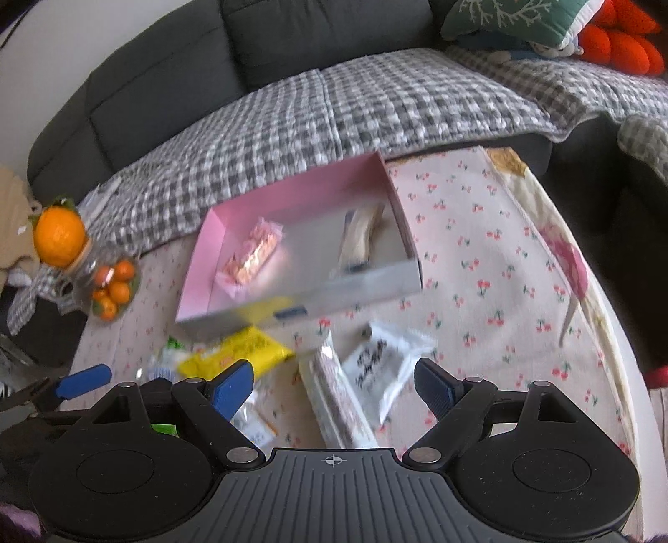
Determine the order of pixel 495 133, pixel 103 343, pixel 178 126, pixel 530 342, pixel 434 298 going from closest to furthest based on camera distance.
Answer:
pixel 530 342, pixel 434 298, pixel 495 133, pixel 103 343, pixel 178 126

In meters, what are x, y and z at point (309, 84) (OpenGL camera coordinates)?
(-0.059, 0.474, -0.611)

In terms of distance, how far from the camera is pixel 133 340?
0.388 m

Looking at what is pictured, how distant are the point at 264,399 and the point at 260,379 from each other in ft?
0.070

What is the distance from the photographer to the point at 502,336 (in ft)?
0.747

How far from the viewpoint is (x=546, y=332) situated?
0.214 meters

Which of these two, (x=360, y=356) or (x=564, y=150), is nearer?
(x=360, y=356)

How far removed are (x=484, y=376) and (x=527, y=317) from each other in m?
0.066

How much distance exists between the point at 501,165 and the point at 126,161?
108.2 cm

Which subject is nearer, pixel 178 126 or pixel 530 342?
pixel 530 342

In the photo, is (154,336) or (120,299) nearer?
(154,336)

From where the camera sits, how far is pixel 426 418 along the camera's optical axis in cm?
21.2

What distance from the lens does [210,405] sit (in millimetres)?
78

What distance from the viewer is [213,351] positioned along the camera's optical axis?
25.3 cm

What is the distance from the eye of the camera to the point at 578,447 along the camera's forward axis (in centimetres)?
4.4

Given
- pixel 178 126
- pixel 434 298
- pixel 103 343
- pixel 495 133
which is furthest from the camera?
pixel 178 126

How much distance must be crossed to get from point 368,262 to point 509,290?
0.137m

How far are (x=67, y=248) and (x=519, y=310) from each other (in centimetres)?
57.7

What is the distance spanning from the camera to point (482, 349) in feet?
0.749

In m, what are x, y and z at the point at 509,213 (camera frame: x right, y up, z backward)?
(0.194, 0.083, -0.300)

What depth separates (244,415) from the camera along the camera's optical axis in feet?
0.813

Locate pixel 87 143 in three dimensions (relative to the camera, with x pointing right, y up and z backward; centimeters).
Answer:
(-90.3, 52.8, -77.8)

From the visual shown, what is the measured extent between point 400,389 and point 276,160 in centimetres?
35.0
